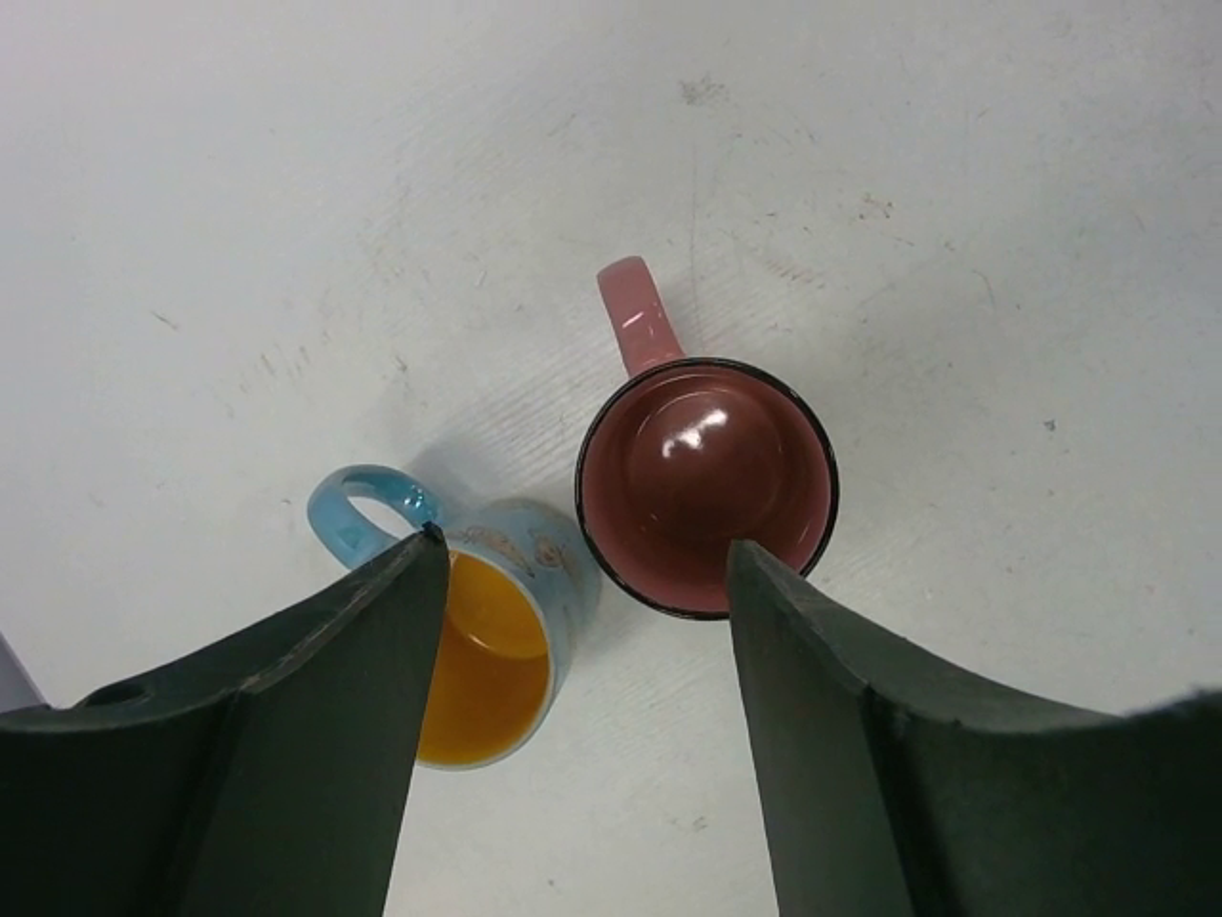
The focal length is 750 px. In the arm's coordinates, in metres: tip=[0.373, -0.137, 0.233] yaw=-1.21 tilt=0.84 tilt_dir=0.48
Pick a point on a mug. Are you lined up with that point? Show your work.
Mug: at (524, 574)
Going straight down, the gripper lands at: (661, 478)
Gap right in the picture ≈ -0.041 m
Gap up in the picture ≈ -0.027 m
Picture right, in the arm's axes = (cos(yaw), sin(yaw)) = (cos(-1.21), sin(-1.21)) = (0.353, -0.936)
Picture up, in the arm's axes = (-sin(yaw), cos(yaw)) = (0.936, 0.353)
Move = gap right · picture right + gap up · picture up = -0.041 · (0.353, -0.936) + (-0.027) · (0.936, 0.353) = (-0.040, 0.029) m
Goal = tip + move = (0.373, -0.137) + (-0.040, 0.029) = (0.333, -0.108) m
Length of the move = √((-0.040)² + 0.029²) = 0.049 m
Lined up (within 0.02 m)? 0.049 ≥ 0.02, so no
